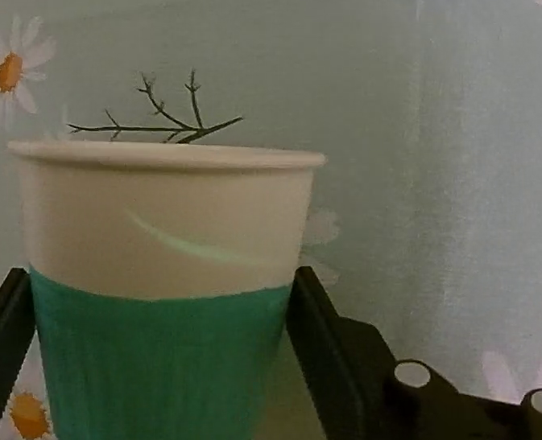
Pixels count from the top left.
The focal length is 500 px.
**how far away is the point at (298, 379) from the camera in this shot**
About 5.7 inches

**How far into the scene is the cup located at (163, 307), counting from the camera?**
About 3.4 inches

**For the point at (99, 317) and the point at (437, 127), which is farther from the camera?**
The point at (437, 127)

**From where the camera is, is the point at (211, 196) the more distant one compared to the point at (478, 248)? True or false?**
False

